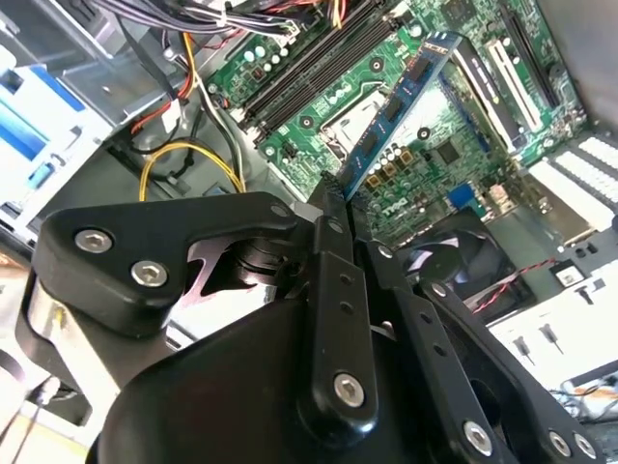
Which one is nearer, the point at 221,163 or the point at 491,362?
the point at 491,362

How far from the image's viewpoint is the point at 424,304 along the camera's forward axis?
98mm

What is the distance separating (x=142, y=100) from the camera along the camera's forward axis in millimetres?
229

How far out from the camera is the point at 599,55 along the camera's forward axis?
0.266 meters

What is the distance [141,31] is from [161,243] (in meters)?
0.242

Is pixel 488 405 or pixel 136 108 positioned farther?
pixel 136 108

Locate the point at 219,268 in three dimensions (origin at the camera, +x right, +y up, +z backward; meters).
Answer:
(-0.025, -0.011, -0.109)

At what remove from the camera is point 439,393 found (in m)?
0.070

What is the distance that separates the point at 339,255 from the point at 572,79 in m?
0.329

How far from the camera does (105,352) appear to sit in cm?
6.7

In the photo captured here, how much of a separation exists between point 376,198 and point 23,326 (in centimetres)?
32.7

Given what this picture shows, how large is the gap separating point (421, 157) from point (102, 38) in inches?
11.45

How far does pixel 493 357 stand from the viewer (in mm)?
95

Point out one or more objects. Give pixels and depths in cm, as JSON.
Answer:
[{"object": "ram", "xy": [396, 107], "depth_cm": 15.4}]

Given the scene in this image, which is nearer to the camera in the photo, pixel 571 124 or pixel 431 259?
pixel 431 259

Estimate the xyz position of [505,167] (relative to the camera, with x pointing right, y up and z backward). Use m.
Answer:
(0.165, 0.052, -0.318)

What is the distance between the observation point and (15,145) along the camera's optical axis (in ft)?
0.637

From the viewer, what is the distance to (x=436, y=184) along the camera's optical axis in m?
0.370
